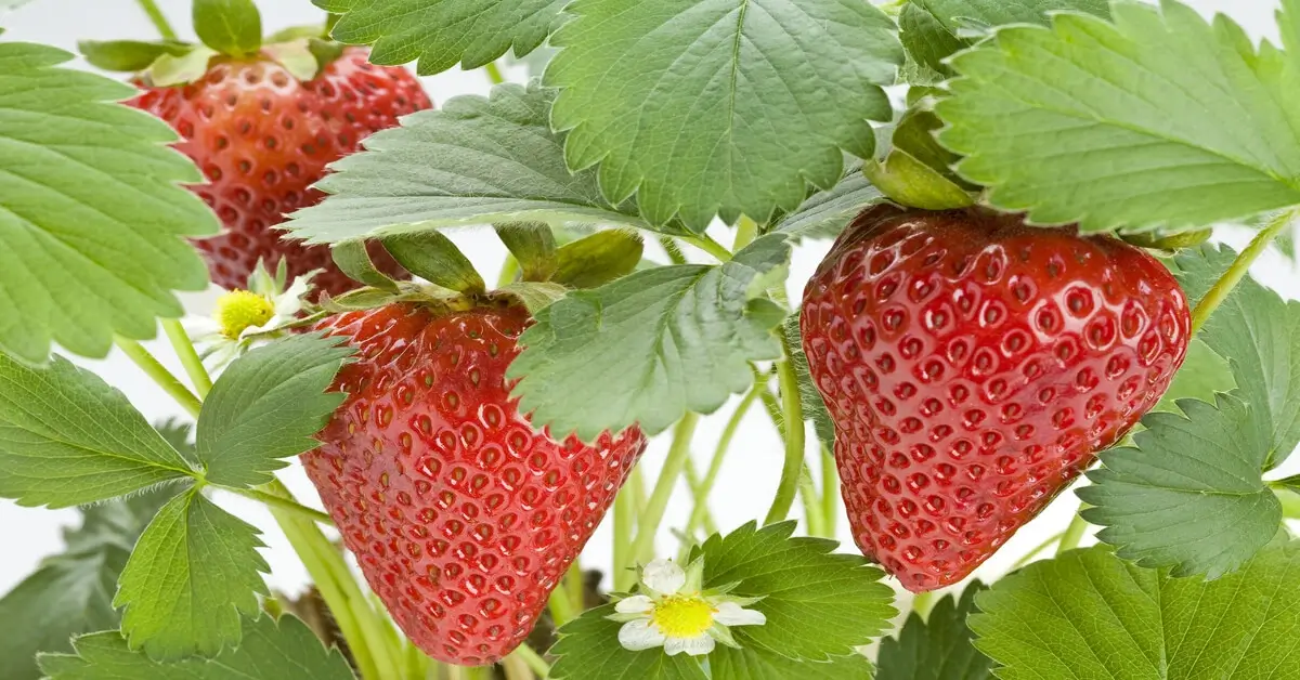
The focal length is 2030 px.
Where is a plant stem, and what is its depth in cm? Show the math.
Pixel: (791, 441)
Edges: (782, 519), (787, 343)
Size in pixels = sqrt((787 - 782)**2 + (519 - 343)**2) = 176 px
Actual size ~ 2.0 cm
Distance = focal length * actual size / size in pixels = 2030 * 2.0 / 176 = 23.1 cm
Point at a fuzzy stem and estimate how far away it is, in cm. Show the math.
Pixel: (664, 486)
Edges: (637, 558), (691, 414)
Size in pixels = sqrt((691 - 637)**2 + (558 - 414)**2) = 154 px
Actual size ~ 2.0 cm
Distance = focal length * actual size / size in pixels = 2030 * 2.0 / 154 = 26.4 cm
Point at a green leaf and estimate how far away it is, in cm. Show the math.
Pixel: (459, 173)
Edges: (285, 225), (594, 173)
Size in pixels = sqrt((594 - 285)**2 + (225 - 173)**2) = 313 px
Actual size ~ 3.5 cm
Distance = focal length * actual size / size in pixels = 2030 * 3.5 / 313 = 22.7 cm
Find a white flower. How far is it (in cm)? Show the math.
Pixel: (680, 611)
Edges: (613, 610), (766, 617)
Size in pixels = sqrt((766 - 613)**2 + (617 - 610)**2) = 153 px
Actual size ~ 1.7 cm
Distance = focal length * actual size / size in pixels = 2030 * 1.7 / 153 = 22.6 cm
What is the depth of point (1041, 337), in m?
0.202
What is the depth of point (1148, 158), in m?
0.186
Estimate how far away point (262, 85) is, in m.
0.266
